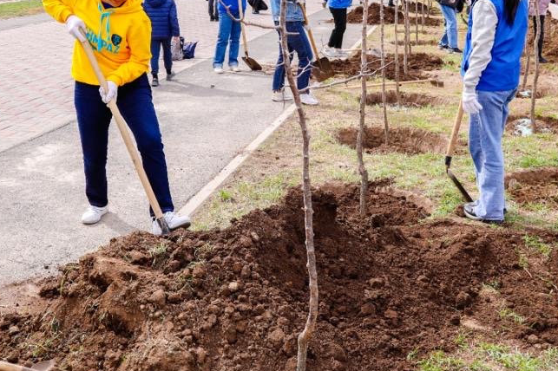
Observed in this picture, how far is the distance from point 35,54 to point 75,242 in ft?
31.8

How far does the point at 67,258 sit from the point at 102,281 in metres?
0.95

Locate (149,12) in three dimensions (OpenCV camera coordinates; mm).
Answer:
(-1811, -2423, 10507)

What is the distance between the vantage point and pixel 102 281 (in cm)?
390

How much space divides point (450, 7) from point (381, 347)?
10.8 meters

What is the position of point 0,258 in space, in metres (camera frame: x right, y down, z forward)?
(-1.74, 0.46, 4.72)

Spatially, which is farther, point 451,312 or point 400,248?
point 400,248

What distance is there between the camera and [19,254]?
189 inches

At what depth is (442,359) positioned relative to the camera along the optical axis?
11.8ft

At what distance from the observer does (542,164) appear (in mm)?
6751

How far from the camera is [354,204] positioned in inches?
221

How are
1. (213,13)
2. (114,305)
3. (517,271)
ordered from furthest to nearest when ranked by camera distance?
1. (213,13)
2. (517,271)
3. (114,305)

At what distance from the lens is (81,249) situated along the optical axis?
16.1ft

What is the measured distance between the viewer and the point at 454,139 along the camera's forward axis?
228 inches

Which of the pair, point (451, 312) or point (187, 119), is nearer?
point (451, 312)

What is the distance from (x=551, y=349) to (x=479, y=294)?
66cm

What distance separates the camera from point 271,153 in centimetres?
710

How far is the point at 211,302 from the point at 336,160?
3.34 m

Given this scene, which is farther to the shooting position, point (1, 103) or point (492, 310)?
point (1, 103)

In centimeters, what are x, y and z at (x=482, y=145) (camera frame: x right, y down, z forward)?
(140, -28, 523)

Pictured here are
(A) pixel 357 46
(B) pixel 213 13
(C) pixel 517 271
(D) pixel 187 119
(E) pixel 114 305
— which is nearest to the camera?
(E) pixel 114 305

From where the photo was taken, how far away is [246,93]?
10.3m

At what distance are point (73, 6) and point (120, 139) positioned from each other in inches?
108
